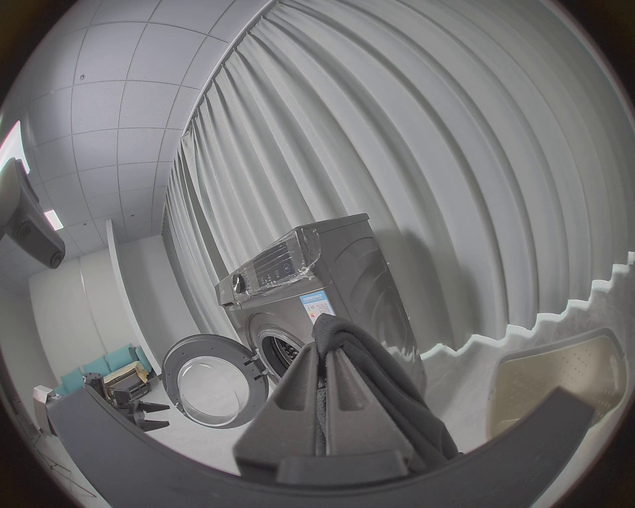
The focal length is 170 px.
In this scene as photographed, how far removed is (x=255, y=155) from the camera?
3.708 feet

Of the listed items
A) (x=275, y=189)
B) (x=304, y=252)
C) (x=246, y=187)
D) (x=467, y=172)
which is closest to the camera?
(x=304, y=252)

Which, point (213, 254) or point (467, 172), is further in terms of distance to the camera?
point (213, 254)

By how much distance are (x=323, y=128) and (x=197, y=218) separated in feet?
5.183

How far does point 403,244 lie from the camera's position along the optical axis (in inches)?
30.94

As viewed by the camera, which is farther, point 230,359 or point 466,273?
point 466,273

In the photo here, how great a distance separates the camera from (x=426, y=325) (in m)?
0.767

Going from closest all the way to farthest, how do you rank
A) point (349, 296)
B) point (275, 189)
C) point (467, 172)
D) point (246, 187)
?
point (349, 296) < point (467, 172) < point (275, 189) < point (246, 187)

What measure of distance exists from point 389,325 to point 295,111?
1.180m

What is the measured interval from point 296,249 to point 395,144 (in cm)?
69.4

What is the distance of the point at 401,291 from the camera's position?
2.537 ft

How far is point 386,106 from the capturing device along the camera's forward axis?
1.998ft

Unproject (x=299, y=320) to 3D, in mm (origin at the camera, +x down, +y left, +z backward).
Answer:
(161, 47, -391)

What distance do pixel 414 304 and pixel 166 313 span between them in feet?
15.473

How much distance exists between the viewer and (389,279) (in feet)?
1.942

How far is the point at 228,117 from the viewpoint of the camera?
1.145m

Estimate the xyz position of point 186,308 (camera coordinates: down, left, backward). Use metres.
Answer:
(1.309, 3.148, -3.354)

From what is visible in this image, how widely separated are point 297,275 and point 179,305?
14.901 feet

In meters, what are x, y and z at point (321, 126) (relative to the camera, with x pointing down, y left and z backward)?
(-0.668, -0.017, -0.780)

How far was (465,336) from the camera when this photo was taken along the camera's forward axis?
0.664 m

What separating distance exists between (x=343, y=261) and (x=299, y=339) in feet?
0.795

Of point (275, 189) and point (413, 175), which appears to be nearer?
point (413, 175)

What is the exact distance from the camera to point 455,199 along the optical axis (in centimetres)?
58.5
